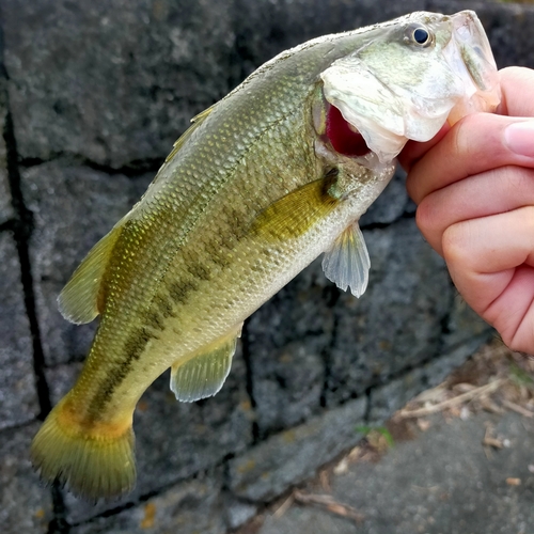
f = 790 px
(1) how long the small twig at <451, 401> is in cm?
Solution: 12.0 cm
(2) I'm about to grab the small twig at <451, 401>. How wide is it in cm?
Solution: 0.8 cm
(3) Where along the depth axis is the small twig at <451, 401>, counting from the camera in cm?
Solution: 83.7 cm
